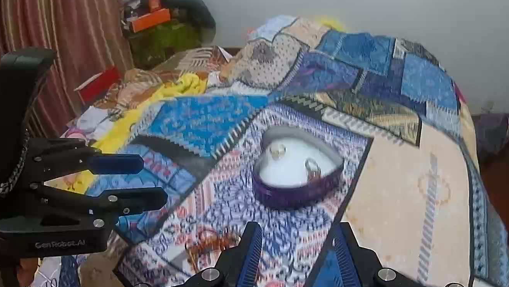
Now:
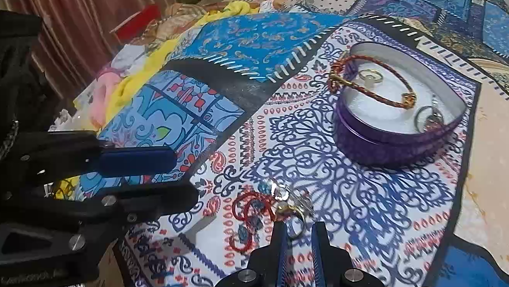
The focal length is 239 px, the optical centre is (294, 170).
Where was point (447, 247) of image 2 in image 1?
[327, 251]
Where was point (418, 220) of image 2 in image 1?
[306, 237]
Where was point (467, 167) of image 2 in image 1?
[348, 202]
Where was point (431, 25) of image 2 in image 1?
[337, 96]
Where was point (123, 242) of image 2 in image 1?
[121, 264]
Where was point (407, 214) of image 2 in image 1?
[298, 234]
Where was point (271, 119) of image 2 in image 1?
[214, 183]
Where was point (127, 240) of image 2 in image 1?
[125, 263]
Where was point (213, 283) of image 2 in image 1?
[184, 281]
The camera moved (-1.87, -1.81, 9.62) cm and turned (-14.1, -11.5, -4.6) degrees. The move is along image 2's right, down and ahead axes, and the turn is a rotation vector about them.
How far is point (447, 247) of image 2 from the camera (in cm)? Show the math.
Same point in image 1: (327, 251)
Lens distortion: too large to triangulate
Estimated depth ≈ 10.8 cm
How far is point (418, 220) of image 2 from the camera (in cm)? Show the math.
Same point in image 1: (306, 237)
Lens distortion: too large to triangulate
Estimated depth ≈ 12.0 cm
